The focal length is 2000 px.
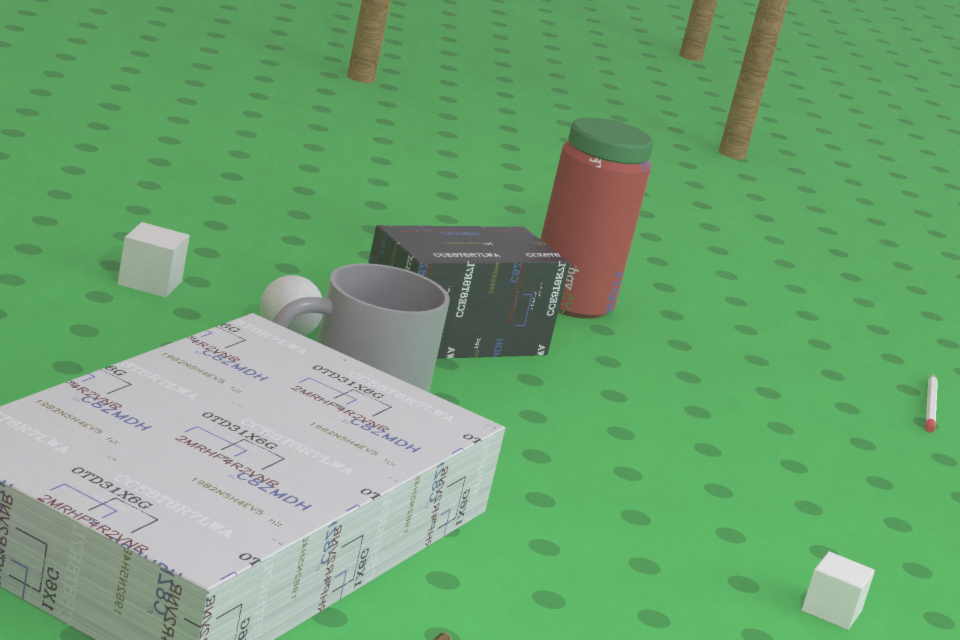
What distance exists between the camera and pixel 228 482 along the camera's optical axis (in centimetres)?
102.5

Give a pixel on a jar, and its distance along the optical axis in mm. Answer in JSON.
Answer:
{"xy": [597, 210], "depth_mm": 1467}

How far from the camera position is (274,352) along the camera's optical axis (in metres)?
1.19

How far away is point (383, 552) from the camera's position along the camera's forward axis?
1.08 metres

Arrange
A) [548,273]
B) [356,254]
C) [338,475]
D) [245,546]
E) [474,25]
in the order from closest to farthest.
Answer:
1. [245,546]
2. [338,475]
3. [548,273]
4. [356,254]
5. [474,25]

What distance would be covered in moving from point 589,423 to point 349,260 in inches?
10.82

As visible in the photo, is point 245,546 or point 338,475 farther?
point 338,475

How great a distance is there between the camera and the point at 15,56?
1805 millimetres

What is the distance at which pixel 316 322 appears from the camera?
4.405ft

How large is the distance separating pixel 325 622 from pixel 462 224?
0.66 metres

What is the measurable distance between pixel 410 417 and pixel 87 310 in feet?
0.96

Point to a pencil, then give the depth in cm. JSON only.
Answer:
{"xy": [931, 404], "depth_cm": 147.8}

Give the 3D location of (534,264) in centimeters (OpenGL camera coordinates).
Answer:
(3.8, 3.8, -138.2)

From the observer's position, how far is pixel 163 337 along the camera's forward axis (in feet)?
4.31

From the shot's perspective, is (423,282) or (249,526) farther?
(423,282)

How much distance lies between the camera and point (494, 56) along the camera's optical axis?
7.132ft

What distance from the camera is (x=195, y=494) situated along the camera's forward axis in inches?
39.60

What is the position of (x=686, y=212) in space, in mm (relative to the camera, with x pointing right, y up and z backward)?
(186, 97, -1805)

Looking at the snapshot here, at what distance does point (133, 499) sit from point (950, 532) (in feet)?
1.86
